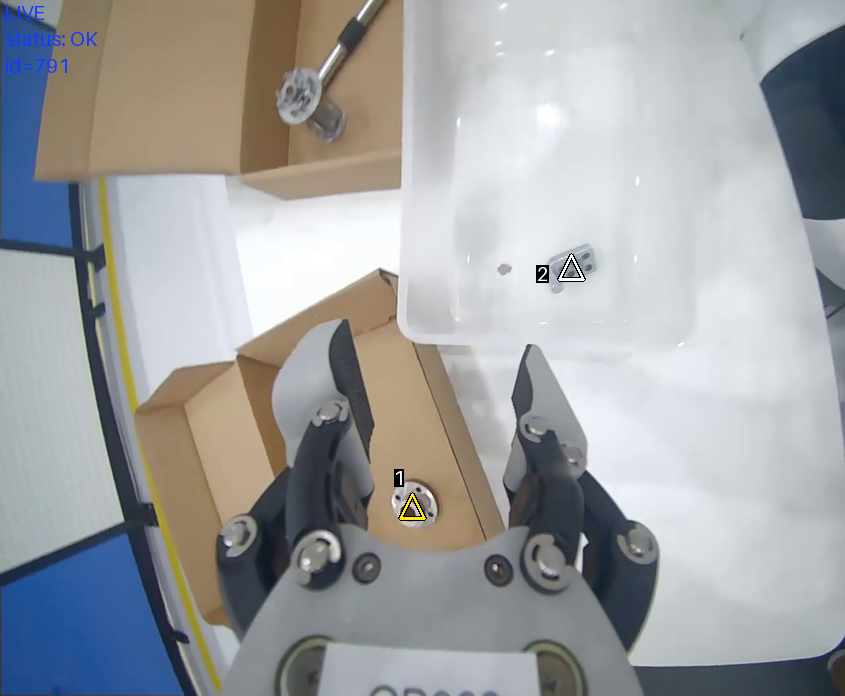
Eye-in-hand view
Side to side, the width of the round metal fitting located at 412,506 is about 5 centimetres.
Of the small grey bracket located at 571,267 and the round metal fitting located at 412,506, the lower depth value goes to the small grey bracket.
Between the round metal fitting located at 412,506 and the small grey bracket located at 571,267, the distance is 28 centimetres.
